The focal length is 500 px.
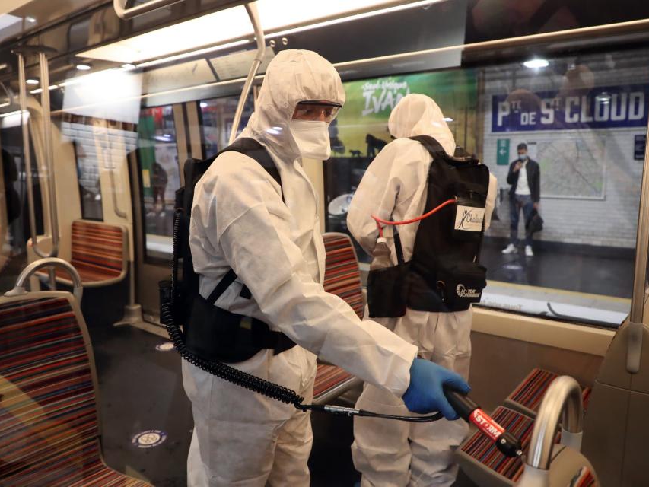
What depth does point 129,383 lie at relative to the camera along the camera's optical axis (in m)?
3.11

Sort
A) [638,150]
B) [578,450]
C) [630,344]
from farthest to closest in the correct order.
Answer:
[638,150]
[630,344]
[578,450]

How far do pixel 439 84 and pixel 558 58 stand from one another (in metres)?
0.70

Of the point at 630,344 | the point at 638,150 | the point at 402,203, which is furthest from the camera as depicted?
the point at 638,150

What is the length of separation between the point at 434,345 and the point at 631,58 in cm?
162

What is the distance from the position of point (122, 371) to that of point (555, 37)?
9.88 feet

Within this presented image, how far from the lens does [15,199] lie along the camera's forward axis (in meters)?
2.57

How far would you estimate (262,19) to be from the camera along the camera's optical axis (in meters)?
2.29

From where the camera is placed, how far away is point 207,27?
2.50 metres

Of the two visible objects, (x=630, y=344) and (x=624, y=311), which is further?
(x=624, y=311)

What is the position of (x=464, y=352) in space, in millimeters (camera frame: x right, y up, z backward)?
(625, -487, -2210)

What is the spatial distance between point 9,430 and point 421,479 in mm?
1693

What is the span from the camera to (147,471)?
8.61 feet

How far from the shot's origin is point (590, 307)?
251cm

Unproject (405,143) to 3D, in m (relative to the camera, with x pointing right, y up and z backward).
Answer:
(0.34, 0.42, -2.07)

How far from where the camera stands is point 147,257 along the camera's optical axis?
9.41 feet

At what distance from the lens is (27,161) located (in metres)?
2.53

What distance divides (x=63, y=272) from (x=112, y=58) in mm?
1191

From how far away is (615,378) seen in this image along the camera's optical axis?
68.9 inches

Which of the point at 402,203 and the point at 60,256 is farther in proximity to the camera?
the point at 60,256

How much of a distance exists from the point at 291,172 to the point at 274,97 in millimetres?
226

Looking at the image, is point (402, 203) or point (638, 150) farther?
point (638, 150)

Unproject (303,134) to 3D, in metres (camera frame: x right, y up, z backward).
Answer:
(-0.06, 0.32, -1.47)
